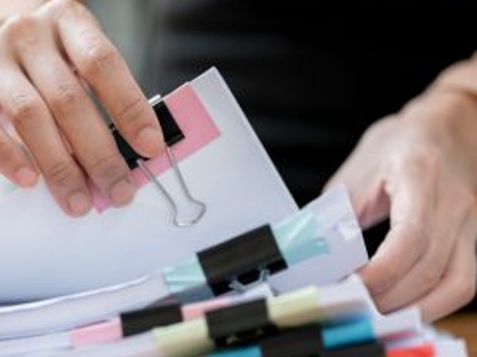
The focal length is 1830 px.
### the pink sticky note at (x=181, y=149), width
3 centimeters.

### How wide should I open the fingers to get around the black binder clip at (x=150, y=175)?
3 centimeters.

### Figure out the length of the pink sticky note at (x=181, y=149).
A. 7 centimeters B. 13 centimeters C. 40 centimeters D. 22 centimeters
A

